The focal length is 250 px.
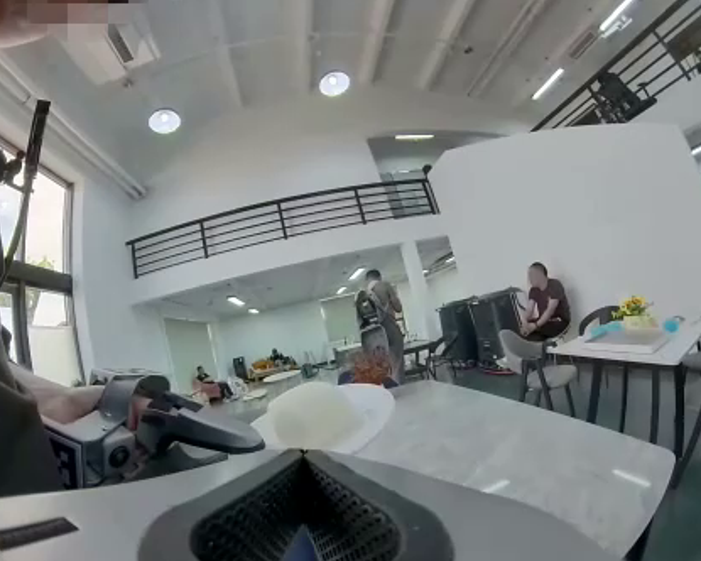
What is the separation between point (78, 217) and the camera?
272.5 centimetres

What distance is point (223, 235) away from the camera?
4358 millimetres

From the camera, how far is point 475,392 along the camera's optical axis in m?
0.938

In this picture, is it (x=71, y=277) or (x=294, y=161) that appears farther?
(x=294, y=161)

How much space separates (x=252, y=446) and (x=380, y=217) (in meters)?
5.152

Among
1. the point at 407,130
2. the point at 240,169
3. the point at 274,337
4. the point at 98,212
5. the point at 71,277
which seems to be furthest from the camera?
the point at 274,337

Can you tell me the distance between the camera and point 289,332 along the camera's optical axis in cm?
691.8

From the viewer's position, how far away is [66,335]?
2236 millimetres

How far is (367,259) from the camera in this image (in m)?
5.577

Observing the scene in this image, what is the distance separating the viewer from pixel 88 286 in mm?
2656

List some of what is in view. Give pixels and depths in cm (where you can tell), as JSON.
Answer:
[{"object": "tabletop", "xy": [521, 452], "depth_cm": 47.6}, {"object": "plate", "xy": [374, 406]}]

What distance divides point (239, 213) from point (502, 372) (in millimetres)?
4961

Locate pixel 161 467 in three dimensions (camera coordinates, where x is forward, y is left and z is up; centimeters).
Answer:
(13.8, 15.3, -15.1)

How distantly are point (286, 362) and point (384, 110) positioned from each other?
6.787m

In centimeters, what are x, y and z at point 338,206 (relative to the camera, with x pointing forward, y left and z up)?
(491.8, 20.4, 141.1)

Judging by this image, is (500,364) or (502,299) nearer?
(500,364)

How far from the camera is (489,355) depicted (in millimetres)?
3245

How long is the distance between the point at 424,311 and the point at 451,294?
2.107 m
